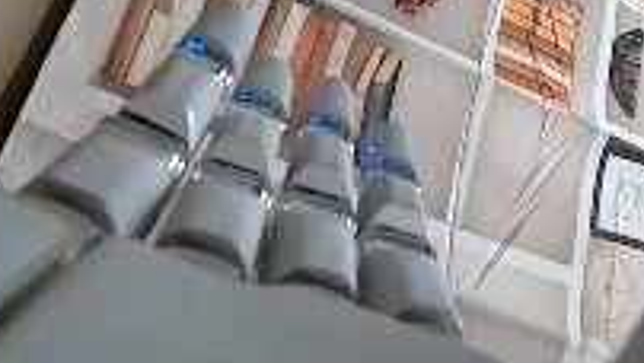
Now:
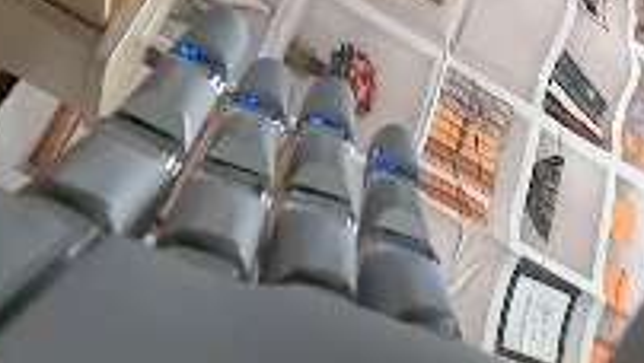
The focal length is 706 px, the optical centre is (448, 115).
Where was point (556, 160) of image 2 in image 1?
[636, 34]
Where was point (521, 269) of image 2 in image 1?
[609, 148]
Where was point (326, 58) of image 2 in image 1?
out of view
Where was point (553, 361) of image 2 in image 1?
out of view
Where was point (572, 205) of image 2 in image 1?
out of view
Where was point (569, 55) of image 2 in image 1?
out of view
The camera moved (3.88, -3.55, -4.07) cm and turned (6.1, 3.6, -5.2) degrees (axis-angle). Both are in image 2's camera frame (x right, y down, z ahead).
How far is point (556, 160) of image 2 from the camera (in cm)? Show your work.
Match in image 1: (636, 34)
Lens distortion: small
Corrected for the turn = (636, 34) rotated by (-6.1, -3.6, 5.2) degrees = (591, 125)
Parallax in x = 591 - 556 = 35 px
Pixels from centre = 591 - 448 = 143 px
Depth = (focal length * move right - pixels from centre * move ahead) / parallax = (706 * 3.88 - 143 * (-4.07)) / 35 = (2739.28 - (-582.01)) / 35 = 3321.29 / 35 = 94.9 cm
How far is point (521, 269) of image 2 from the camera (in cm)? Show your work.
Match in image 1: (609, 148)
Lens distortion: small, but non-square pixels can throw off triangulation
Estimated depth ~ 86.2 cm
